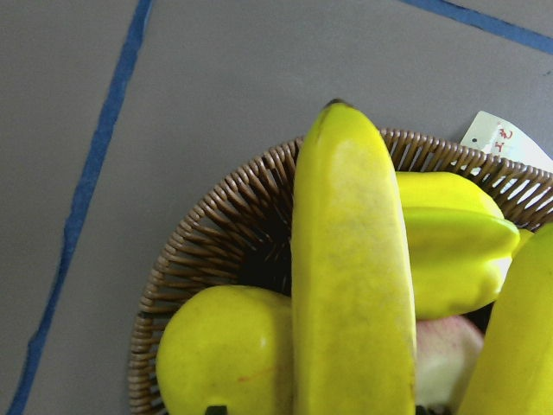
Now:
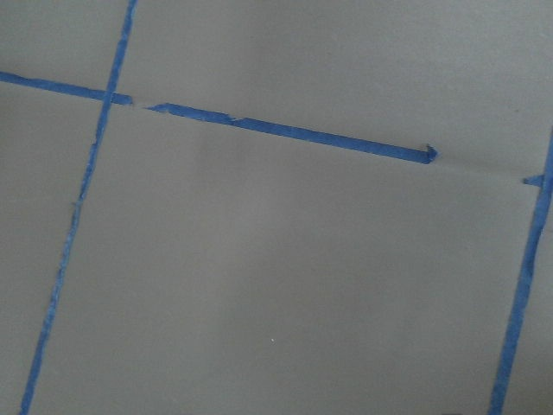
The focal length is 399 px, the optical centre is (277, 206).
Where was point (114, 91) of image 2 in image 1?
out of view
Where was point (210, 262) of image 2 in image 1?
out of view
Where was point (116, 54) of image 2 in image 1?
out of view
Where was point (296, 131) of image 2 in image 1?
out of view
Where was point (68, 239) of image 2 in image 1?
out of view
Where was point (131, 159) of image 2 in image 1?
out of view
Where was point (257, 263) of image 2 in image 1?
out of view
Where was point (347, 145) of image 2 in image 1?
out of view
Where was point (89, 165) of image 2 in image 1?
out of view
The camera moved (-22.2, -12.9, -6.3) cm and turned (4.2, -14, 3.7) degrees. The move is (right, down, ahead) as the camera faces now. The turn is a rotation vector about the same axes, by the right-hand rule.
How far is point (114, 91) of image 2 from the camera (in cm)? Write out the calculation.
In image 1: out of view, so can't triangulate
Depth by eye ≈ 38.8 cm
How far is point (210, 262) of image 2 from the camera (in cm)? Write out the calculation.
In image 1: out of view, so can't triangulate
Depth by eye ≈ 35.8 cm
